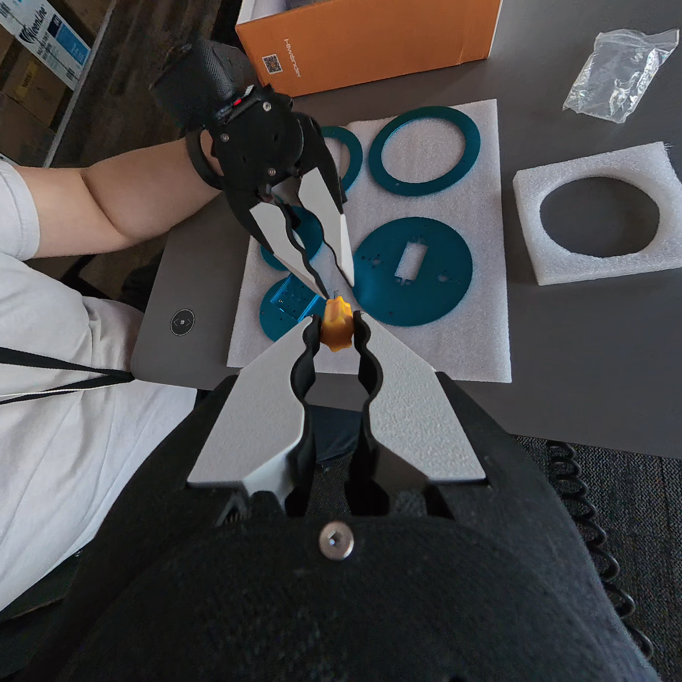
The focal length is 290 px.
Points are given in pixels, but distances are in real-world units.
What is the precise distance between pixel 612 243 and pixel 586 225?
0.026m

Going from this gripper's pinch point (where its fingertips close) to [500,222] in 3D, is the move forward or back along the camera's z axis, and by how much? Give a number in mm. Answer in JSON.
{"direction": "forward", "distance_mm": 126}

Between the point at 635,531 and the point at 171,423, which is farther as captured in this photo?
the point at 635,531

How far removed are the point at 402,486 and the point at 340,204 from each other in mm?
227

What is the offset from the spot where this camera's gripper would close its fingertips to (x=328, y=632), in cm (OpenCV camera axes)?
(0.0, 5.4, -11.3)

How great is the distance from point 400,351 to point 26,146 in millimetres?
2912

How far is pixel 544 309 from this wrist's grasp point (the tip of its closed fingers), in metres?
0.208

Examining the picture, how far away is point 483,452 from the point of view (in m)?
0.069

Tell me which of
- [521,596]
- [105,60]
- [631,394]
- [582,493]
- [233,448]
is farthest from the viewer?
[105,60]

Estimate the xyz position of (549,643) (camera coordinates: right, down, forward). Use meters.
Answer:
(0.029, 0.042, 0.040)

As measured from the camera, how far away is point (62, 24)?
6.392ft

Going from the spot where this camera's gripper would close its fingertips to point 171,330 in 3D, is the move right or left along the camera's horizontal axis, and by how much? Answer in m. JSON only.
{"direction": "left", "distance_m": 0.208}

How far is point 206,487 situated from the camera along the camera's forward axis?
0.063m

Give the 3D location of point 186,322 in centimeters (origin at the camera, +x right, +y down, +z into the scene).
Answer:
(-18.9, -2.3, 35.0)

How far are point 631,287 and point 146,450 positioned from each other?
0.553 metres

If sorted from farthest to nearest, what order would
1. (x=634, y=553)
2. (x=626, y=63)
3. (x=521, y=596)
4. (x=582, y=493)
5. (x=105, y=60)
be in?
(x=105, y=60) → (x=634, y=553) → (x=582, y=493) → (x=626, y=63) → (x=521, y=596)

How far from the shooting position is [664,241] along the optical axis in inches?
9.12

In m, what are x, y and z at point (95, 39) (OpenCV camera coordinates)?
(-1.835, -2.253, 2.141)

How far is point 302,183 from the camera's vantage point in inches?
9.27

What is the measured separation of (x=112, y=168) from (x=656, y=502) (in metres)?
1.282

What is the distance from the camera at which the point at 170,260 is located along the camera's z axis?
0.383 meters

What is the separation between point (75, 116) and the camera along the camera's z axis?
1991mm

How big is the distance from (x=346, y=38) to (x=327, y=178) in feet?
0.768

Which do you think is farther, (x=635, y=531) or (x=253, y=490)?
(x=635, y=531)

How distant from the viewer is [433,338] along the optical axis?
269 mm

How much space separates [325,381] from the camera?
0.940 feet

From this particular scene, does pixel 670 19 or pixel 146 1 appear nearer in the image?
pixel 670 19
